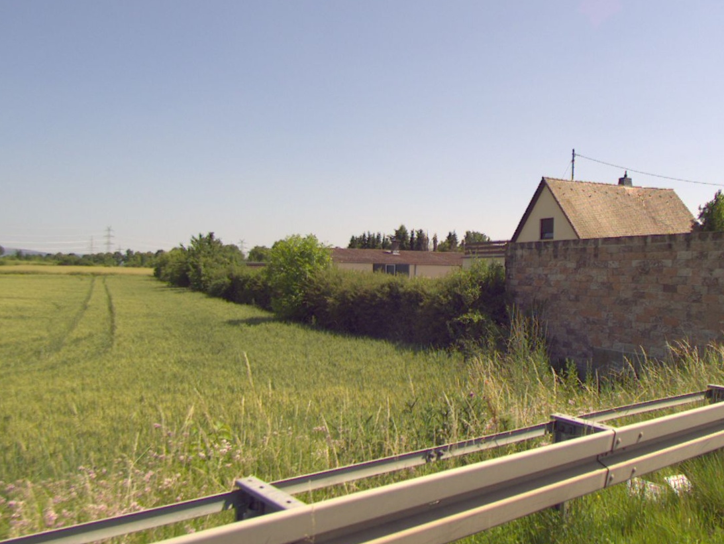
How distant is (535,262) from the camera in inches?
647

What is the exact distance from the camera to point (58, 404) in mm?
10099

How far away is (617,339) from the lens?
13.7m

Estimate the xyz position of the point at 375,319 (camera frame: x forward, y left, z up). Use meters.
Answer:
(23.48, -0.51, -1.62)

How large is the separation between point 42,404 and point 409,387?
6.23m

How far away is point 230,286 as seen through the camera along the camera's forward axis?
50720 millimetres

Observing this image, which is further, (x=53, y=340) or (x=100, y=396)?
(x=53, y=340)

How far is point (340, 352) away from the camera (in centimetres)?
1794

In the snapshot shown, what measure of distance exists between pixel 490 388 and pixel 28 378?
9.36m

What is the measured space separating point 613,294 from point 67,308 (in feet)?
115

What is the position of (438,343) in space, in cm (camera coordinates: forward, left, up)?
(1796, -210, -189)

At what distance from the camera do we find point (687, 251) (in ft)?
39.5

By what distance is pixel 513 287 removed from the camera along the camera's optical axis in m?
17.3

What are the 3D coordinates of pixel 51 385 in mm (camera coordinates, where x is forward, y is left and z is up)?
(12497, 5743, -2019)

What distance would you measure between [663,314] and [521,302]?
15.5ft

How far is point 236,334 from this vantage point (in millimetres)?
24975

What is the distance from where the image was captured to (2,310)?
36.4m

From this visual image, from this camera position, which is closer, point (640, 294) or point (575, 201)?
point (640, 294)

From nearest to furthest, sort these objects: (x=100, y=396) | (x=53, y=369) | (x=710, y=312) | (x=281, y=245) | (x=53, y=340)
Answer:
1. (x=100, y=396)
2. (x=710, y=312)
3. (x=53, y=369)
4. (x=53, y=340)
5. (x=281, y=245)

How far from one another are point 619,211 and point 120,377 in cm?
3299

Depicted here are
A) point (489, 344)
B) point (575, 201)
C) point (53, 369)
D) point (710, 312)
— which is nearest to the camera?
point (710, 312)

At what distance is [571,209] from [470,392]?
93.6 feet

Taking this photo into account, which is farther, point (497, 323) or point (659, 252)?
point (497, 323)
